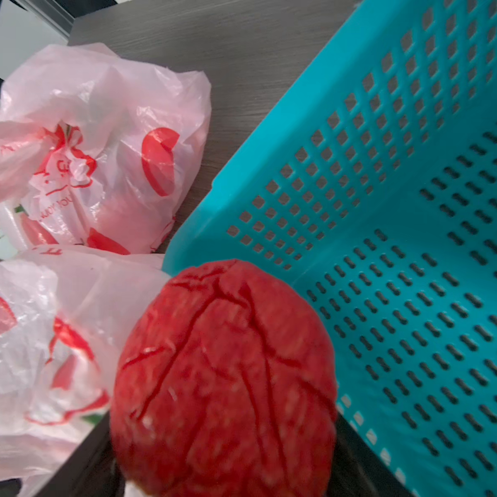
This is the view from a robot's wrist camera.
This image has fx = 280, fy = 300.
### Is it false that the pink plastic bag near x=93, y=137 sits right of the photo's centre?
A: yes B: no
A

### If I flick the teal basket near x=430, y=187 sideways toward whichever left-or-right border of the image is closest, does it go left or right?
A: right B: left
A

